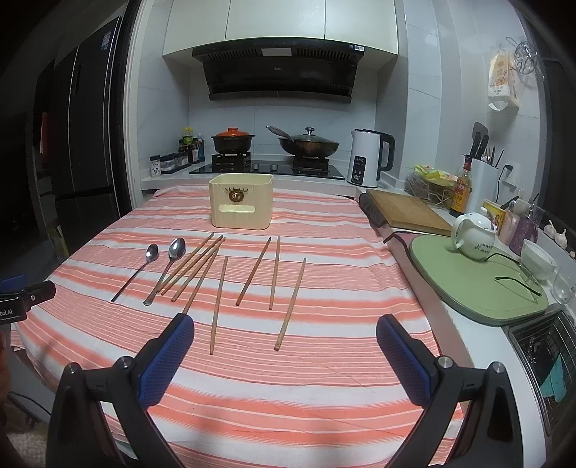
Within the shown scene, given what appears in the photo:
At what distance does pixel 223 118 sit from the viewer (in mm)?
1241

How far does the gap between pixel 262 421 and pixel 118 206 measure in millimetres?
1169

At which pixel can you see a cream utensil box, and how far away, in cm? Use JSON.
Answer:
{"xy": [241, 205], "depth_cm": 54.6}

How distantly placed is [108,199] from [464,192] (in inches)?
63.45

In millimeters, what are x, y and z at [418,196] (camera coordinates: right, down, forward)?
(560, -216, 779)

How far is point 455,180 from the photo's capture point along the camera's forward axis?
62.9 centimetres

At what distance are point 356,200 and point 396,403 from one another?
0.76 meters

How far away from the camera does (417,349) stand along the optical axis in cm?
7.4

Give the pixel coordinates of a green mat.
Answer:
(475, 284)

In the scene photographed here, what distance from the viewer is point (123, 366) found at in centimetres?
5.9

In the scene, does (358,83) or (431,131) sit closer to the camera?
(431,131)

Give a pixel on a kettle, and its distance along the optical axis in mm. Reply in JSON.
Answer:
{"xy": [367, 162], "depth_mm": 792}

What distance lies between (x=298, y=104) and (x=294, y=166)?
502 mm

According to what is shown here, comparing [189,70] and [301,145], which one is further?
[189,70]

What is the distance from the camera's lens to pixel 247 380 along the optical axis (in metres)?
0.22

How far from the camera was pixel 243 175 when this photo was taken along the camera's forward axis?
627mm

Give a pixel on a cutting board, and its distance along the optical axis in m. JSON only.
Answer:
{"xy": [407, 213], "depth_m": 0.536}

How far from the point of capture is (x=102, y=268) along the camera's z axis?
1.252 ft

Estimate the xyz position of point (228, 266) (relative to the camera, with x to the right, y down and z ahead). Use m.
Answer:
(-0.110, 0.034, 0.429)

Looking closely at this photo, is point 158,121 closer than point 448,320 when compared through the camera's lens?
No

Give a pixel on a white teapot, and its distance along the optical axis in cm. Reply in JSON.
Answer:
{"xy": [472, 237], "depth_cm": 32.7}

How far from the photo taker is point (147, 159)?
2.995ft
